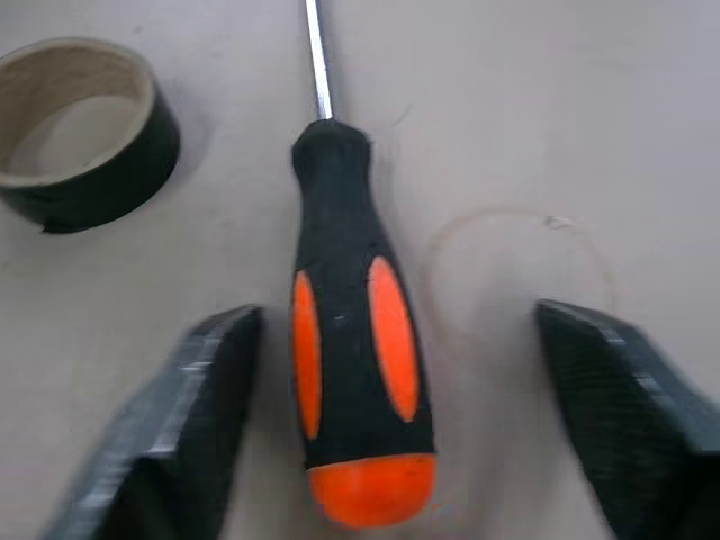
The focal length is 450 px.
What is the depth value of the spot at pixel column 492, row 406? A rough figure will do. 95 mm
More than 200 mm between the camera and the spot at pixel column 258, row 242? Nope
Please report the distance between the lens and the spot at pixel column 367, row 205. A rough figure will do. 101 mm
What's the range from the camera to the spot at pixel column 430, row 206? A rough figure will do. 116 mm
